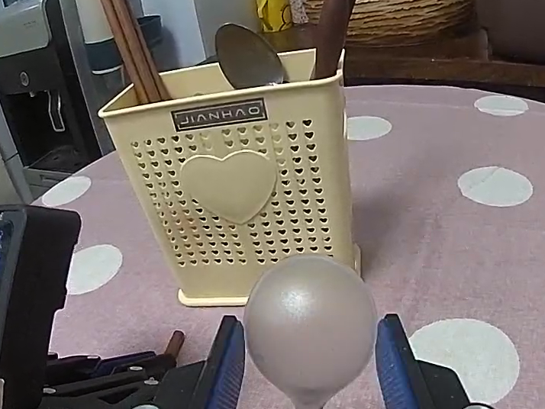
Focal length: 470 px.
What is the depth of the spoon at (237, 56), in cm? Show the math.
True size ≈ 3.8 cm
Endpoints: (216, 59), (275, 51)
Size in the image = √((275 − 216)² + (59 − 51)²) = 60 px
Depth = focal length × true size ÷ size in the image = 470 × 3.8 ÷ 60 = 29.8 cm
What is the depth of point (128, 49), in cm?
28.6
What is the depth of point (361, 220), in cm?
39.2
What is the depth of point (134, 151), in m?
0.262
